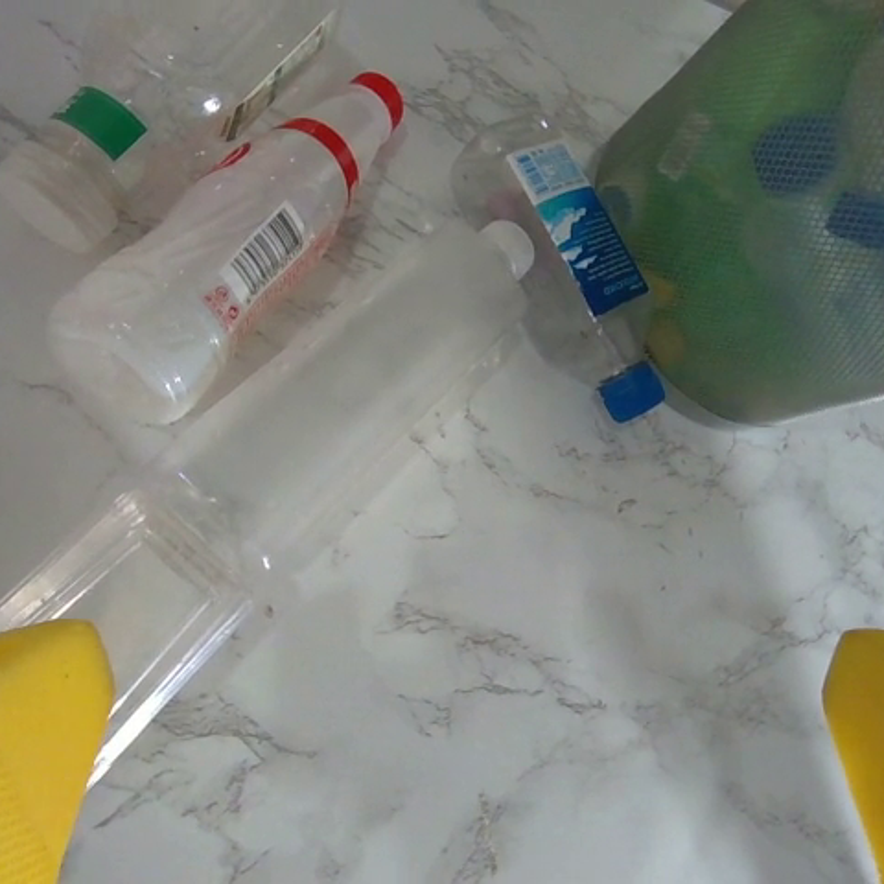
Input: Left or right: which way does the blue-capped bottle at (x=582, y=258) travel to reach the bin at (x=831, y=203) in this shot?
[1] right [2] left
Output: [1] right
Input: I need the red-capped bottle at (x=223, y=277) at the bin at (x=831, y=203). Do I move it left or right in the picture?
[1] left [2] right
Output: [2] right
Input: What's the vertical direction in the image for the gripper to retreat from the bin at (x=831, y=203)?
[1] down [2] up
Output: [1] down
